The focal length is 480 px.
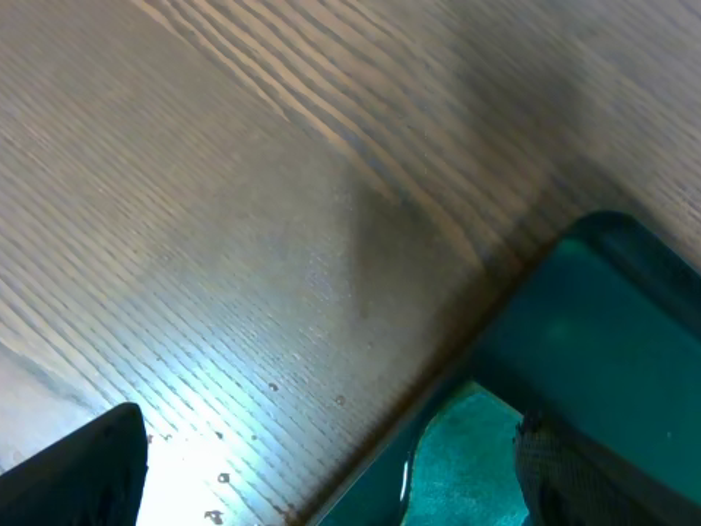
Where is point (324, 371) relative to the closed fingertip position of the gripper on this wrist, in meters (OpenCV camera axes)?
(-0.009, 0.023, 0.155)

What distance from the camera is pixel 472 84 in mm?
269

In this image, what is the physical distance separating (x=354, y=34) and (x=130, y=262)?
177 millimetres

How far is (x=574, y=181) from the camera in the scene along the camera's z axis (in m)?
0.268

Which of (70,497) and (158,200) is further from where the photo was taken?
(158,200)

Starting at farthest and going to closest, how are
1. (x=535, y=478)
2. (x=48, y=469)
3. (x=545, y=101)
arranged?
(x=545, y=101), (x=535, y=478), (x=48, y=469)

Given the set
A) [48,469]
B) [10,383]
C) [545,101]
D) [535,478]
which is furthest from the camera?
[545,101]

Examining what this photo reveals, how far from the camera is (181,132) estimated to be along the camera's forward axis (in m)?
0.257

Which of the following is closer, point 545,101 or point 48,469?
point 48,469

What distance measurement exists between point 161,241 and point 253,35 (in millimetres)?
126

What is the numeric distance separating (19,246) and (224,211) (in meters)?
0.111

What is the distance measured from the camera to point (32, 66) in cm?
25.5

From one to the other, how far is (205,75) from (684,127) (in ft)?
0.892

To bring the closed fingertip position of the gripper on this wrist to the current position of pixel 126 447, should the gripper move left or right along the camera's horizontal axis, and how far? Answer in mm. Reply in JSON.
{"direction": "left", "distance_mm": 37}

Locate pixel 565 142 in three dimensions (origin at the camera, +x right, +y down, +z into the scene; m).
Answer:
(0.120, -0.068, 0.269)

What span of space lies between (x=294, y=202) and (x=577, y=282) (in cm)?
15.9

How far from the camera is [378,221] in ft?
0.849

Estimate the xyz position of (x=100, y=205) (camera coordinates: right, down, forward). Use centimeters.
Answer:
(-13.6, -3.1, 25.1)

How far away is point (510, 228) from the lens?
263 mm

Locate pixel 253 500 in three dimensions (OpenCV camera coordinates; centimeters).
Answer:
(-5.0, 12.3, 24.2)

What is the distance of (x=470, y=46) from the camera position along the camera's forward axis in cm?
27.1

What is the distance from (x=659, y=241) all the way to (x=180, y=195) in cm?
26.3

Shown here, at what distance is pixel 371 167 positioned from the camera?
26.1cm

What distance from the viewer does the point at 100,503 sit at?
79 millimetres

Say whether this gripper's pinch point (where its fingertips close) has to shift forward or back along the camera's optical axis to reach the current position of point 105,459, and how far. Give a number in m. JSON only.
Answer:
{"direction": "back", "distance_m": 0.018}

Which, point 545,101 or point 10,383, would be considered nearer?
point 10,383

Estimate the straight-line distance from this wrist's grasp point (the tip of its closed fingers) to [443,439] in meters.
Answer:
0.144
